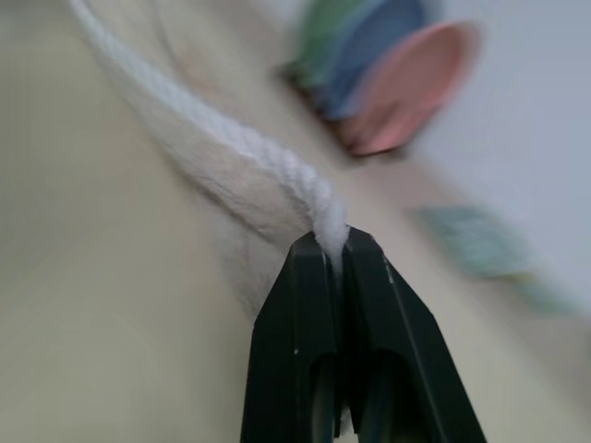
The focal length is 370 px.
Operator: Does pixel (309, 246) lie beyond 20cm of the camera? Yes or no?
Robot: no
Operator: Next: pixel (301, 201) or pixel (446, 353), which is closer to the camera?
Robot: pixel (446, 353)
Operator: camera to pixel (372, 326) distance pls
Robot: 6.1cm
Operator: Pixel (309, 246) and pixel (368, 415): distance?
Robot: 3.4cm
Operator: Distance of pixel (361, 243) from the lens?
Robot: 7.8cm
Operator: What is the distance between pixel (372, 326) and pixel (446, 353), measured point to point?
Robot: 1.3cm
